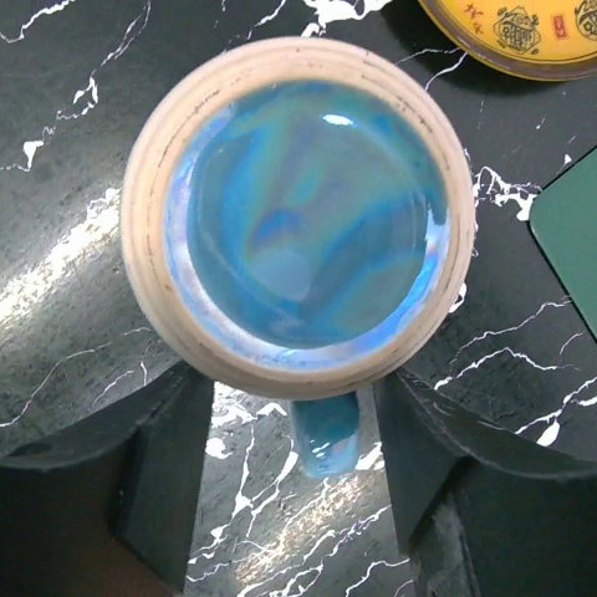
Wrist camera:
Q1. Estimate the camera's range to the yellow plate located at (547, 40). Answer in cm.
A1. 21.1 centimeters.

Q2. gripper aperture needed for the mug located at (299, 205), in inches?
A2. 3.2 inches.

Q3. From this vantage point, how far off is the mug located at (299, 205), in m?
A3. 0.113 meters.

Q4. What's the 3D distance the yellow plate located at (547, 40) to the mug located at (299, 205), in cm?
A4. 17.3 centimeters.

